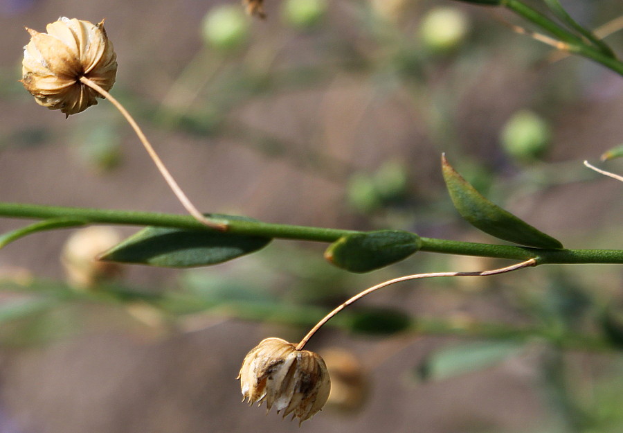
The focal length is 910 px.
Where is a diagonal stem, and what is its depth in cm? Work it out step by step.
Position in the image: (404, 279)
Endpoints: (296, 346), (533, 258)
Span in pixels = √((533 − 296)² + (346 − 258)²) = 253 px
Real span ≈ 1.7 cm
Depth = focal length × real span ÷ span in pixels = 910 × 1.7 ÷ 253 = 6.1 cm
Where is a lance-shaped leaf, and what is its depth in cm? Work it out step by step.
Position in the image: (184, 247)
Endpoints: (100, 257), (270, 240)
Span in pixels = √((270 − 100)² + (257 − 240)²) = 171 px
Real span ≈ 1.2 cm
Depth = focal length × real span ÷ span in pixels = 910 × 1.2 ÷ 171 = 6.4 cm
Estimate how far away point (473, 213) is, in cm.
6.0
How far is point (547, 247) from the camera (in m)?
0.060
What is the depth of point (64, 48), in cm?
6.1
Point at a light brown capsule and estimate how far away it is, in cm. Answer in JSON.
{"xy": [68, 64], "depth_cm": 6.1}
